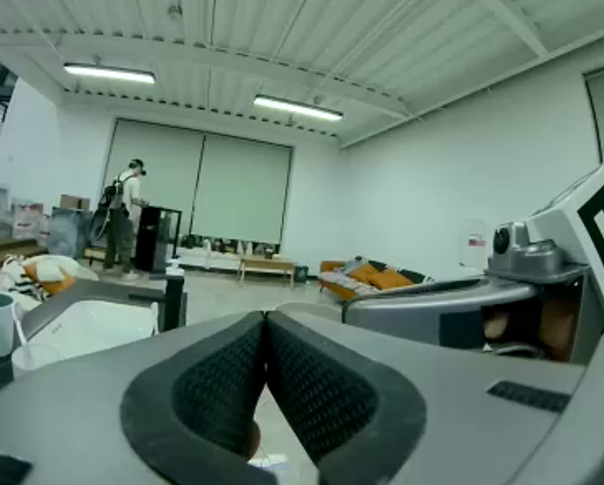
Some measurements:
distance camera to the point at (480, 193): 2.52 m
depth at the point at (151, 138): 3.84 m
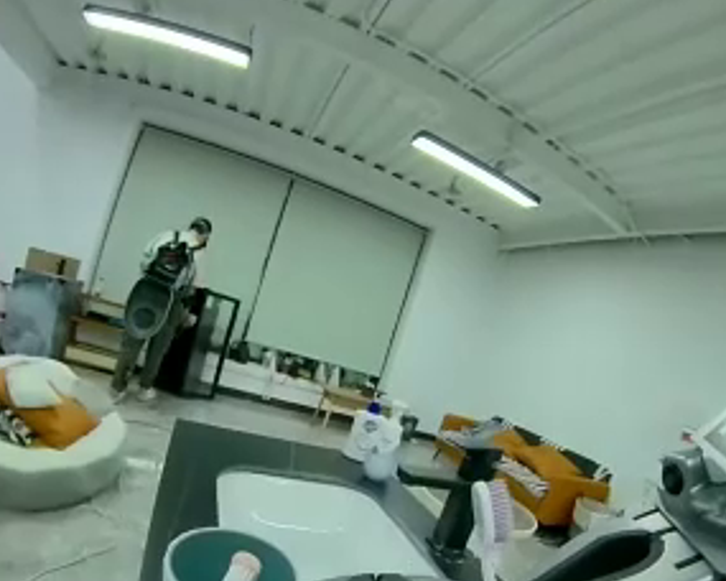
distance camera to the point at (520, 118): 2.78 m
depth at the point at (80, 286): 3.45 m
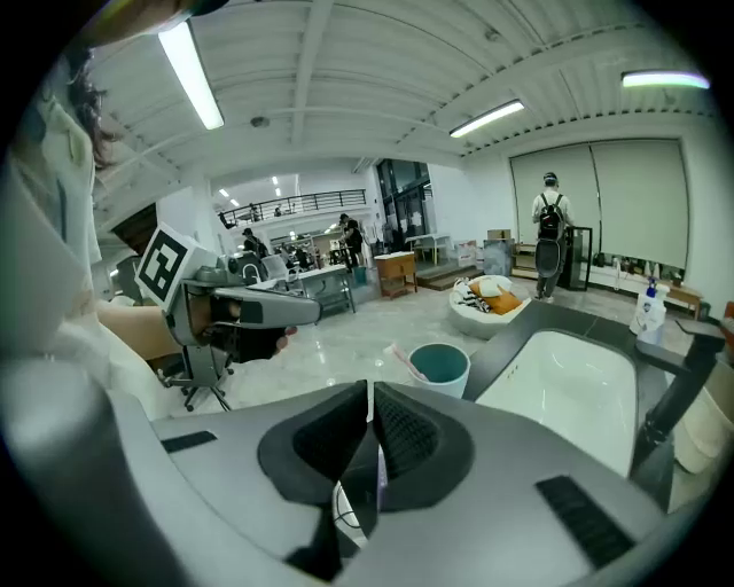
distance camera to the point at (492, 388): 0.29 m
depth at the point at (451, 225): 4.53 m
